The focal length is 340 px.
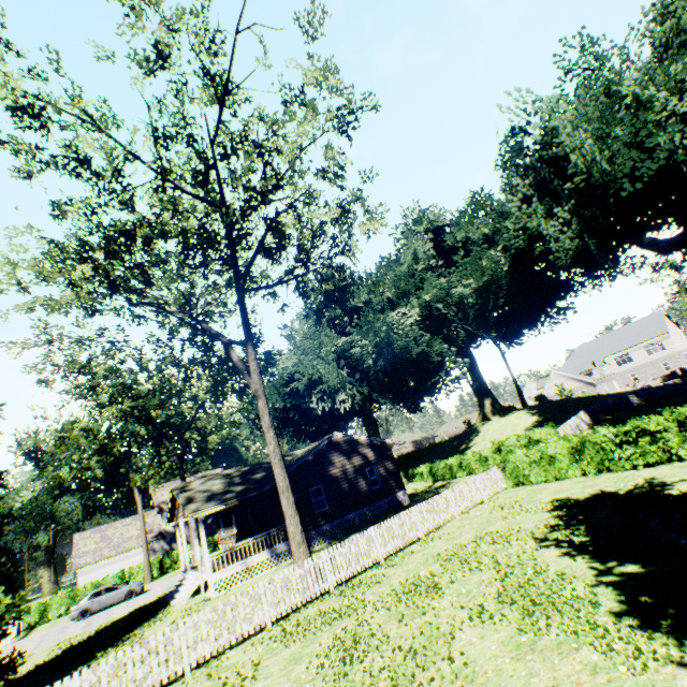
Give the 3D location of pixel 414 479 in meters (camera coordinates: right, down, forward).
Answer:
(7.74, 14.73, 37.25)

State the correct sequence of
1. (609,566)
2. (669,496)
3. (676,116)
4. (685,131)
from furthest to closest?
(676,116)
(685,131)
(669,496)
(609,566)

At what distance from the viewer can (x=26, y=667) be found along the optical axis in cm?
1764

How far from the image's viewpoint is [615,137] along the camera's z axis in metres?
17.6

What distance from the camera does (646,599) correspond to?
21.0 ft

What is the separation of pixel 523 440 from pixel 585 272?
12739 mm

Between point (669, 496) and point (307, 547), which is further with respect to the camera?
point (307, 547)

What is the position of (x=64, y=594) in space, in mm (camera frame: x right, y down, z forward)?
(-26482, 23829, 32656)

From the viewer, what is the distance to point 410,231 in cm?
4800

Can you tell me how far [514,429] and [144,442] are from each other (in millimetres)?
40787

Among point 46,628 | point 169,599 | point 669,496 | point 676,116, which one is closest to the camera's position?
point 669,496

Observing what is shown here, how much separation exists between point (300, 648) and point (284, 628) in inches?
77.3

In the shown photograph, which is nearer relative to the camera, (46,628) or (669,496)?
(669,496)

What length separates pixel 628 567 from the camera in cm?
766

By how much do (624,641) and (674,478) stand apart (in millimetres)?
9907

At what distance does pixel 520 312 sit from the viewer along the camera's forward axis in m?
40.8

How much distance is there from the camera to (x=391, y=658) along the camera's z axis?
7.24 m

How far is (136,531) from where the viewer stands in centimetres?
5006

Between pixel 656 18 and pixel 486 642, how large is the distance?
110 ft

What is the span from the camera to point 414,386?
33594 mm

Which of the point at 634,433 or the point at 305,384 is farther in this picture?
the point at 305,384

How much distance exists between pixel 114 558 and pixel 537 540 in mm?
55680

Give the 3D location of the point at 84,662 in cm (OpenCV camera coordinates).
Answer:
(-1107, 1363, 1466)
